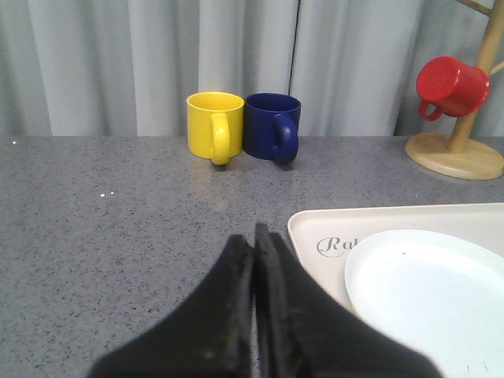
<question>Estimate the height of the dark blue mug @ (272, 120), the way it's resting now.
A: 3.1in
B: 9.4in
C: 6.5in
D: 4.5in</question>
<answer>A</answer>
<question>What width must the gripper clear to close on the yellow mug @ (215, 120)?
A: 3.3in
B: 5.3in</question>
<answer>A</answer>
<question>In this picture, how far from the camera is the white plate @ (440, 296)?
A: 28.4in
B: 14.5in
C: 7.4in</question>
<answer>B</answer>
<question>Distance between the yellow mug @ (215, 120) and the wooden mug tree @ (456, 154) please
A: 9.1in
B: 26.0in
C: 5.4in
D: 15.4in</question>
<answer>D</answer>
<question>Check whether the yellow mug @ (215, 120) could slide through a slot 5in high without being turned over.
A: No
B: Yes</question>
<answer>B</answer>
